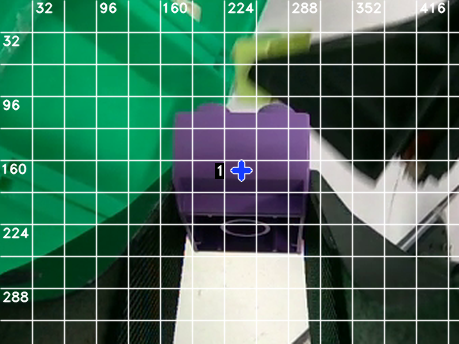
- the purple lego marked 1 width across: 3.1 cm.
